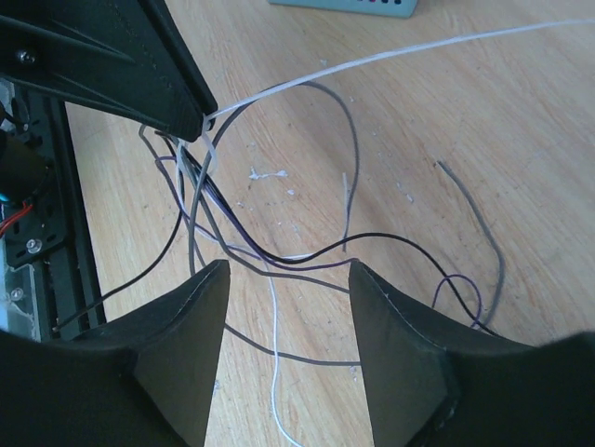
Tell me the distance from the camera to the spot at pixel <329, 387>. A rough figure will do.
28 cm
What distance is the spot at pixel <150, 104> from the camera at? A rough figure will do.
15 cm
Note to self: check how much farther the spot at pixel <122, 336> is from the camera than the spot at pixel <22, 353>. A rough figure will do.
3 cm
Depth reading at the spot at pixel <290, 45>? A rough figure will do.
44 cm
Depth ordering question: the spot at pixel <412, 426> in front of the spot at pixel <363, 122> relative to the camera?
yes
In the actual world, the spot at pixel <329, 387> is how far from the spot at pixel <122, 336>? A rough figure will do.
23 cm
